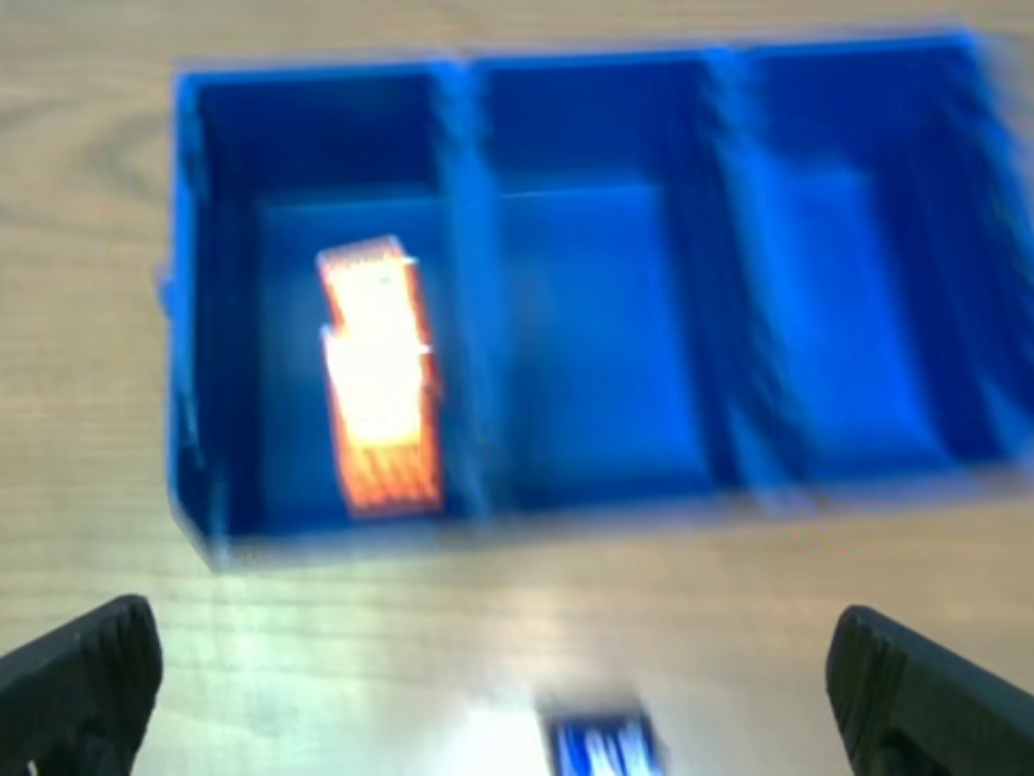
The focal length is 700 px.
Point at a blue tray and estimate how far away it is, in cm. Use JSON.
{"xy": [716, 227], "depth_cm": 26.5}
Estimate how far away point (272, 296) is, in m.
0.293
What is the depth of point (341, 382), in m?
0.243
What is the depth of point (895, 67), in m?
0.254
